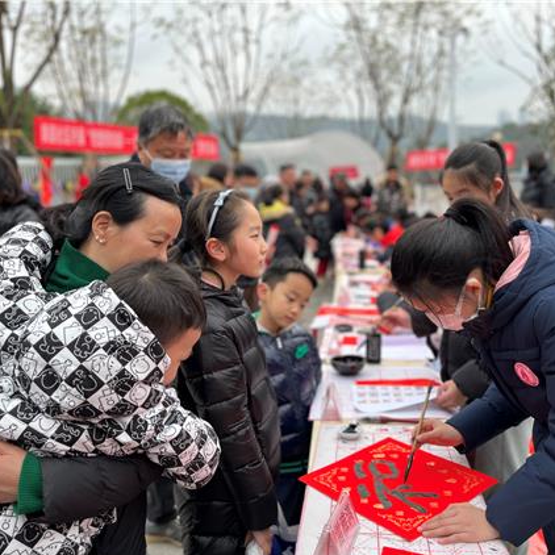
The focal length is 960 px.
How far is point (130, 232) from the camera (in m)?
2.065
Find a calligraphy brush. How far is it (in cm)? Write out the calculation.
Pixel: (417, 434)
Edge pixels: (404, 483), (430, 384)
Size in pixels = √((430 − 404)² + (483 − 384)²) = 102 px
Real size ≈ 23.2 cm
Distance = focal length × real size / size in pixels = 960 × 23.2 / 102 = 218.4 cm
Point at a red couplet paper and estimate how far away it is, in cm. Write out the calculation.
Pixel: (392, 489)
Edge pixels: (300, 479), (492, 484)
Size in pixels = √((492 − 300)² + (484 − 479)²) = 192 px
Real size ≈ 42.9 cm
Distance = focal length × real size / size in pixels = 960 × 42.9 / 192 = 214.5 cm
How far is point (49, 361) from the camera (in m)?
1.688
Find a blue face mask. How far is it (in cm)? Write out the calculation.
Pixel: (170, 167)
Edge pixels: (150, 163), (187, 172)
Size in pixels = √((187 − 150)² + (172 − 163)²) = 38 px
Real size ≈ 12.3 cm
Distance = focal length × real size / size in pixels = 960 × 12.3 / 38 = 310.7 cm
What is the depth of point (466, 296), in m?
1.925
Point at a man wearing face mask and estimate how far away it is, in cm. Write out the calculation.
Pixel: (167, 146)
Edge pixels: (153, 105), (182, 230)
Size in pixels = √((182 − 153)² + (230 − 105)²) = 128 px
Real size ≈ 41.5 cm
Distance = focal length × real size / size in pixels = 960 × 41.5 / 128 = 311.2 cm
